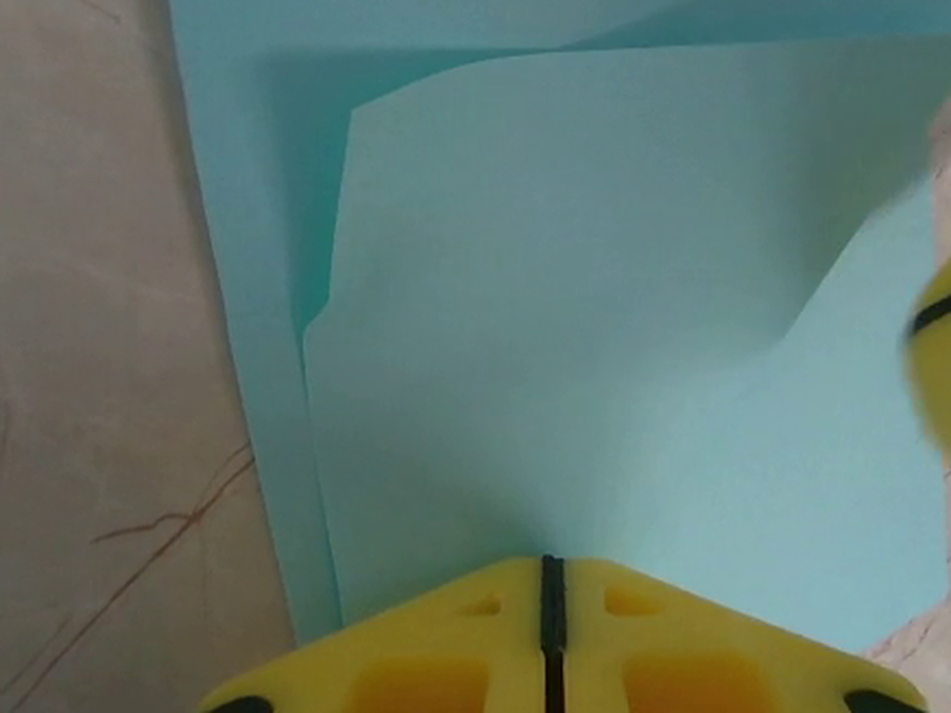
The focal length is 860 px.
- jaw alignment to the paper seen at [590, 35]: right by 0 inches, up by 2 inches
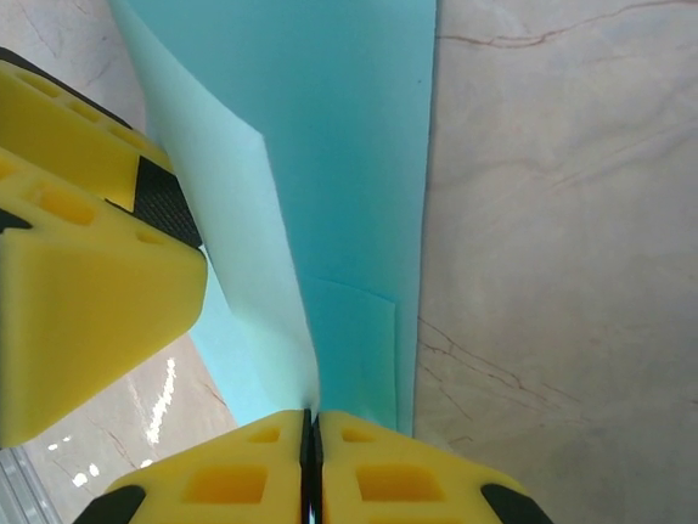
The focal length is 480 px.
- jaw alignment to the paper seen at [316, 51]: right by 0 inches, up by 3 inches
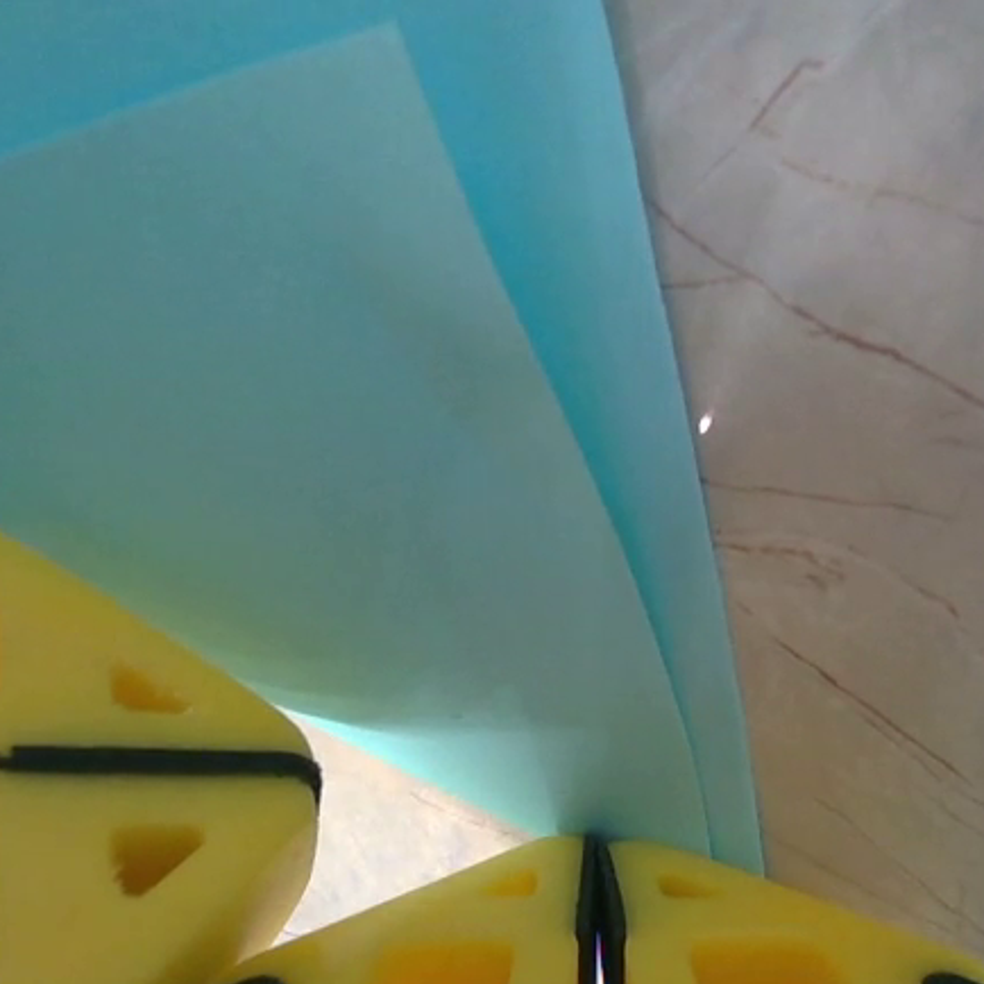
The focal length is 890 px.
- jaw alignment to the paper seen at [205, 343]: left by 1 inch, up by 2 inches
